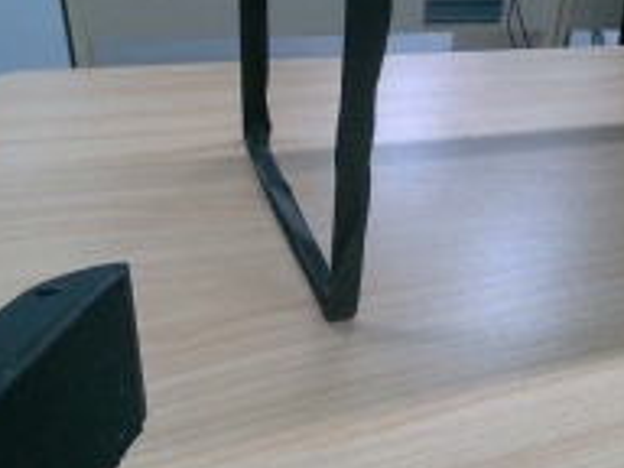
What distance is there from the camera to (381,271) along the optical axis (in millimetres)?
307

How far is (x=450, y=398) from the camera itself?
23.6cm

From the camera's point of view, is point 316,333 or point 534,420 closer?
point 534,420

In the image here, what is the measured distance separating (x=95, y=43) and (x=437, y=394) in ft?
5.194

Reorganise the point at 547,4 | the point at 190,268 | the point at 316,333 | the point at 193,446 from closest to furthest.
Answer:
the point at 193,446 → the point at 316,333 → the point at 190,268 → the point at 547,4

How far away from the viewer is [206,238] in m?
0.332

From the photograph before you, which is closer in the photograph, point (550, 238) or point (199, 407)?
point (199, 407)

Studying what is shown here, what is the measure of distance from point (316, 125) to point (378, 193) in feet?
0.344

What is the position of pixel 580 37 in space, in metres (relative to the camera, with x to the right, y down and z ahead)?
(0.734, -0.539, 1.867)

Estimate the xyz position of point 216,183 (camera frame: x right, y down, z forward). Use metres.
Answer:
(-0.050, -0.027, 0.384)

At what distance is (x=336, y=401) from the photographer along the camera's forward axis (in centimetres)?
23.6

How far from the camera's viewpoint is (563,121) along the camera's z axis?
47.9 cm

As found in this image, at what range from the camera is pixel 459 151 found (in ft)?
1.403

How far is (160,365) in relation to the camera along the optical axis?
9.96 inches

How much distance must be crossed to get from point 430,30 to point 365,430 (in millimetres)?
1672

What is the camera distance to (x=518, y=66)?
1.988 ft

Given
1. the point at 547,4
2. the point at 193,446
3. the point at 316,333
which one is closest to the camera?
the point at 193,446

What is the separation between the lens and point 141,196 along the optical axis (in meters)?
0.369

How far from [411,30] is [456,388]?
163.0 centimetres

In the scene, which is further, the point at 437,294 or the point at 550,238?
the point at 550,238

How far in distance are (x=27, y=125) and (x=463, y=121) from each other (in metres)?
0.275

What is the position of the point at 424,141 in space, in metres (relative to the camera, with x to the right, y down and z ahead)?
(0.071, -0.058, 0.441)

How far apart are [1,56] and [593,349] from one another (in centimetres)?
160.5
